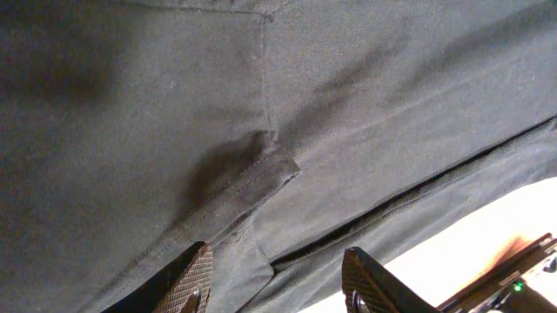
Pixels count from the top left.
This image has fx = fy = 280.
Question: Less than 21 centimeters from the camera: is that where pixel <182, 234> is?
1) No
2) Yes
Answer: 2

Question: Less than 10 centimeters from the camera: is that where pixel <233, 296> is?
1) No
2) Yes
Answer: 1

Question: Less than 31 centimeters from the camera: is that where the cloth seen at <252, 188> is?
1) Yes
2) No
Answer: 1

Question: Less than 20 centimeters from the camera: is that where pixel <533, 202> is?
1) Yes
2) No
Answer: 2

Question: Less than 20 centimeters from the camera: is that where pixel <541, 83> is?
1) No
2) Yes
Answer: 1

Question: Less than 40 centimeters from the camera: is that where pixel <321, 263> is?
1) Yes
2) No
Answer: 1

